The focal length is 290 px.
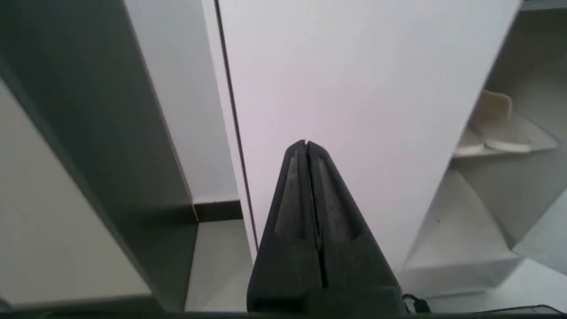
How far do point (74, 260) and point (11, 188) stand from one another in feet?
0.50

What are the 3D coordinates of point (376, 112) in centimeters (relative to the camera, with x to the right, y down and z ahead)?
(9.7, -5.3, 29.9)

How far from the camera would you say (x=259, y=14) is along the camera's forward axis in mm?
234

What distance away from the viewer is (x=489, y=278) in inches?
23.04

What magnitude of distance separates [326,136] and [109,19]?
363 millimetres

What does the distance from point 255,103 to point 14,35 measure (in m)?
0.22

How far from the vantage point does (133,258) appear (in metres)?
0.44

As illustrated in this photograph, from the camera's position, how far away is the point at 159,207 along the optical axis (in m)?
0.55

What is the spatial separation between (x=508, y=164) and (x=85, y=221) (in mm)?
711

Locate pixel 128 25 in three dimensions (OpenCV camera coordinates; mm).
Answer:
(-256, -230, 471)

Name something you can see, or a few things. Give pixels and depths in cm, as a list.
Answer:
- white slippers (497, 128): 45.2 cm

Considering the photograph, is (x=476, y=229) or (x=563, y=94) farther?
(x=476, y=229)

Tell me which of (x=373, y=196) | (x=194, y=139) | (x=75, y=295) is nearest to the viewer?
(x=373, y=196)

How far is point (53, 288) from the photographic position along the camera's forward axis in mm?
473

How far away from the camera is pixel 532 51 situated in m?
0.48

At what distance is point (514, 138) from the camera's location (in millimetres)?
430

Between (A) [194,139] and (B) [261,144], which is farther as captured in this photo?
(A) [194,139]

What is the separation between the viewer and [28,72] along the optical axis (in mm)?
269
